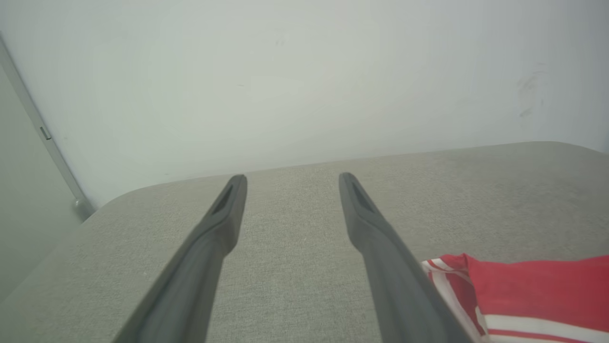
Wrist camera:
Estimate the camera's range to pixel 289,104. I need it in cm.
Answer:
64.2 centimetres
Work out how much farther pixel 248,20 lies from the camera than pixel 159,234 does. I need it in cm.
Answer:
21.6 centimetres
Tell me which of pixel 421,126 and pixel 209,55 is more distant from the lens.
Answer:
pixel 421,126
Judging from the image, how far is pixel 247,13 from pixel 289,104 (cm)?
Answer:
23.7 centimetres
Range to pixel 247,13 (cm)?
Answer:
54.5 centimetres
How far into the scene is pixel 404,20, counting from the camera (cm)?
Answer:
57.8 centimetres
